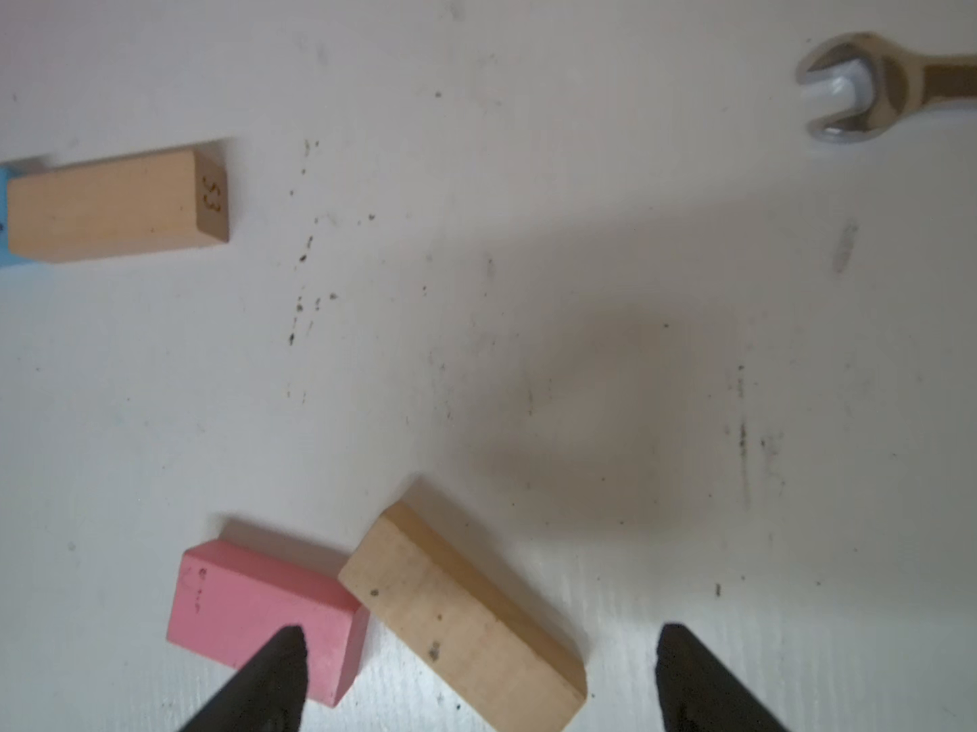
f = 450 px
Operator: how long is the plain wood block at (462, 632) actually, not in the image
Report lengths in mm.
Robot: 75mm
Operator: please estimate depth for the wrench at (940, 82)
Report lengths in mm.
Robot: 124mm
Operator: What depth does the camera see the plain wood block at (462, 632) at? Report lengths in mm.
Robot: 133mm
